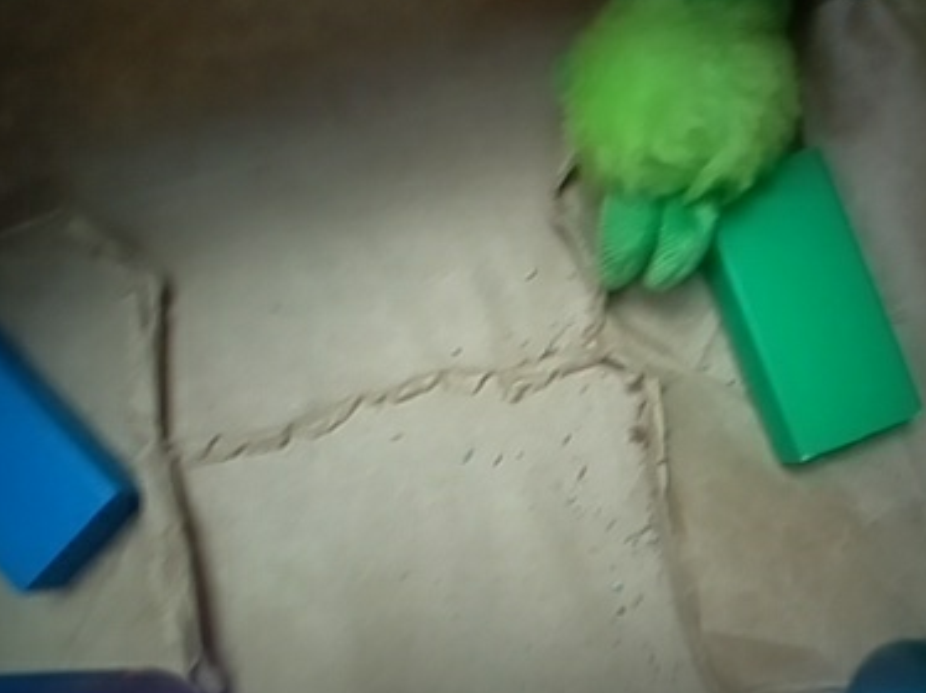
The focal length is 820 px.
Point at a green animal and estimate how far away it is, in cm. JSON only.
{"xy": [679, 82], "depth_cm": 14.3}
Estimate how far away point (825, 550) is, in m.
0.178
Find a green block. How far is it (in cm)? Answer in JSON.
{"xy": [818, 347], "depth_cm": 16.9}
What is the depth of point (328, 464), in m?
0.181
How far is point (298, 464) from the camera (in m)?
0.181
